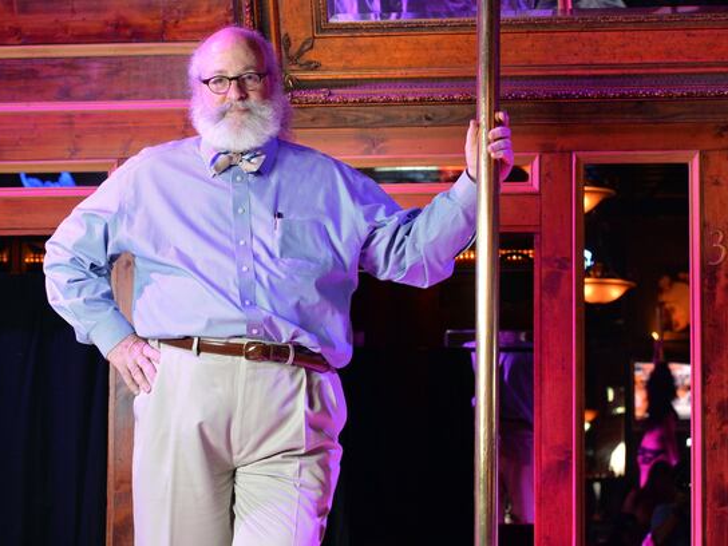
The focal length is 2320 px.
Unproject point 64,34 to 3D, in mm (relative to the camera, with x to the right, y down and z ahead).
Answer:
(-1107, -884, 8583)

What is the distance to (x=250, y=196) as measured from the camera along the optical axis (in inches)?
208

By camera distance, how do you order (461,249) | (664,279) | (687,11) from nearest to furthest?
(461,249) < (687,11) < (664,279)

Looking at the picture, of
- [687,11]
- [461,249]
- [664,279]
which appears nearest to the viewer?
[461,249]

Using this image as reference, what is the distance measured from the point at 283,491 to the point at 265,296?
0.43 m

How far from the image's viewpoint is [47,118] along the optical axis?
8.64 m

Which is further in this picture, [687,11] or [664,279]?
[664,279]

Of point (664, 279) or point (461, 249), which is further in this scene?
point (664, 279)

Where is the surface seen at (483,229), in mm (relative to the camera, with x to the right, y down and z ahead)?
(231, -84, 4473)

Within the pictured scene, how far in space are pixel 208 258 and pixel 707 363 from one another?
3361mm

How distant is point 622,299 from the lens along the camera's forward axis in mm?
12894

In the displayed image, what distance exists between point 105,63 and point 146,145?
1.14 feet

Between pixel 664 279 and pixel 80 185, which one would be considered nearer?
pixel 80 185

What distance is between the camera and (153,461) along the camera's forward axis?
5058 mm

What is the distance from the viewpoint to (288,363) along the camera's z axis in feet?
16.5

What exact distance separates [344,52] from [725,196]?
56.9 inches

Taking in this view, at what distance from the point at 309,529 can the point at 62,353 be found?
395 centimetres

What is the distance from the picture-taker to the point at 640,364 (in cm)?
1352

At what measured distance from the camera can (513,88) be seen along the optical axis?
812 centimetres

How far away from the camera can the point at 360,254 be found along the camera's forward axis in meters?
5.55

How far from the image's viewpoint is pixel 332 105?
8.36 m

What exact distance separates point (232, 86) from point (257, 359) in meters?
0.72

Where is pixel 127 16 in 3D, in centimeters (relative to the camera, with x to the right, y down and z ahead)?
(-87, -94, 852)
